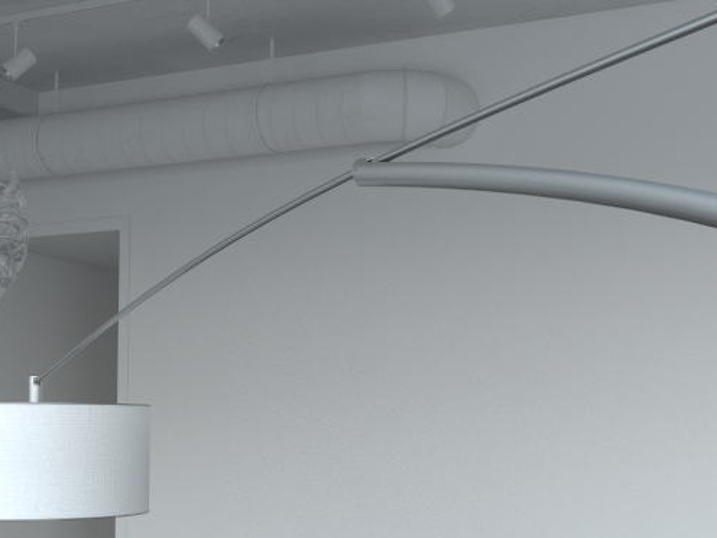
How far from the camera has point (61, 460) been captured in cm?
221

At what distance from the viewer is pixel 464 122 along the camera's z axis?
4.05 feet

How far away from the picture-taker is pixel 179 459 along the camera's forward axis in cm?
635

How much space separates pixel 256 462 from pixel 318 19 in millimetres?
2093

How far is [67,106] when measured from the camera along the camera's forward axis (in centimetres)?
691

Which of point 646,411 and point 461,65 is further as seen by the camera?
point 461,65

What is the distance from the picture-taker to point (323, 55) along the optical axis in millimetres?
6227

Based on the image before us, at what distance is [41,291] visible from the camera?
7.51 meters

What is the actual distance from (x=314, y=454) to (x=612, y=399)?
1455mm

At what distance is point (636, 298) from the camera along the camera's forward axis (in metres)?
5.40

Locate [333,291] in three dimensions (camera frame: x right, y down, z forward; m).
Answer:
(-0.12, 0.11, 6.06)

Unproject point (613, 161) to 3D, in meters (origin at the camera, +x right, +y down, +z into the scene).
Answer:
(1.09, -0.46, 5.52)

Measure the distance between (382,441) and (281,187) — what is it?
1.34m

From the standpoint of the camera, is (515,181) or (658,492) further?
(658,492)

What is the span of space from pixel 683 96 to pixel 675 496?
167 cm

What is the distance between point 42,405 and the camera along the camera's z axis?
2204 millimetres

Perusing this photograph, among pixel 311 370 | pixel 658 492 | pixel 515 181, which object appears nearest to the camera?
pixel 515 181

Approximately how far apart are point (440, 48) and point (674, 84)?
43.5 inches

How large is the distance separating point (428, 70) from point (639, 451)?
1987 mm

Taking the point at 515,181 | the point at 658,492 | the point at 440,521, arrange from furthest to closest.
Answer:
the point at 440,521, the point at 658,492, the point at 515,181

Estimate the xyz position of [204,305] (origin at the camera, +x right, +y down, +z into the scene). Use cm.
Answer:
(-77, 19, 638)

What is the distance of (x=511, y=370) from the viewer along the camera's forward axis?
18.4 feet
